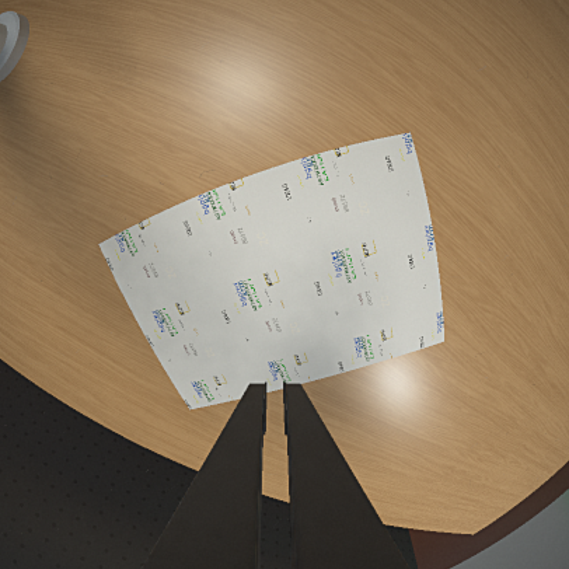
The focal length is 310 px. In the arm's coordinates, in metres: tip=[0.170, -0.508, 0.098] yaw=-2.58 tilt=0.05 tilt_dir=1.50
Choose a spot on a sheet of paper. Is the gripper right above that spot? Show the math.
Sheet of paper: pixel (288, 273)
Where the gripper would land: (279, 273)
Error right in the image ≈ 0.008 m
Error up in the image ≈ 0.000 m
Image right, in the arm's axes = (cos(yaw), sin(yaw)) = (cos(-2.58), sin(-2.58)) = (-0.846, -0.533)
Image up, in the arm's axes = (-sin(yaw), cos(yaw)) = (0.533, -0.846)
Move = error right × image right + error up × image up = 0.008 × (-0.846, -0.533) + 0.000 × (0.533, -0.846) = (-0.007, -0.004) m
Target = tip + move = (0.170, -0.508) + (-0.007, -0.004) = (0.163, -0.512) m
Length of the move = √((-0.007)² + (-0.004)²) = 0.008 m
Lined up (within 0.02 m)? 0.008 < 0.02, so yes
